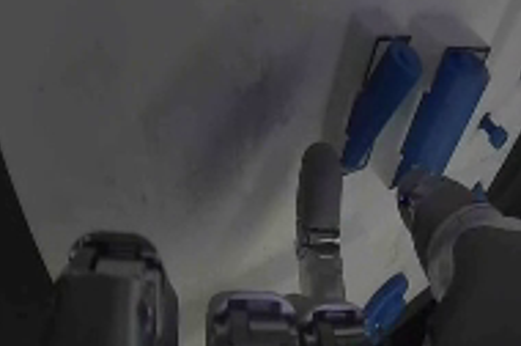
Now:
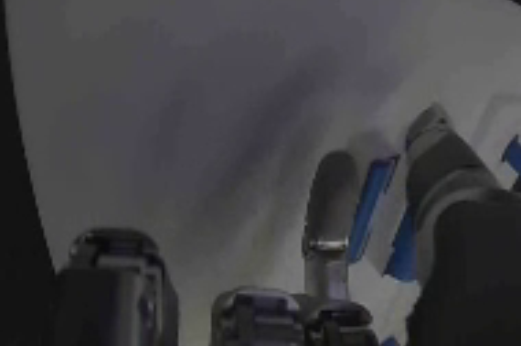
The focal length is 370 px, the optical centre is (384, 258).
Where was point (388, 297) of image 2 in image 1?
[398, 219]
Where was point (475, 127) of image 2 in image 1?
[494, 31]
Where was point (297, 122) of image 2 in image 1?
out of view
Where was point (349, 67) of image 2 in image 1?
out of view
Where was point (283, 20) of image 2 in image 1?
out of view
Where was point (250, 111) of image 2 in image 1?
out of view
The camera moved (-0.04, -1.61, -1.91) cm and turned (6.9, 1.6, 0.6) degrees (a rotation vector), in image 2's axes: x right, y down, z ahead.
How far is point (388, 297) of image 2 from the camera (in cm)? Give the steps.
In image 1: (398, 219)
Lens distortion: too large to triangulate
Depth by eye ≈ 31.4 cm
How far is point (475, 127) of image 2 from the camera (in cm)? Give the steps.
In image 1: (494, 31)
Lens distortion: too large to triangulate
Depth by eye ≈ 24.3 cm
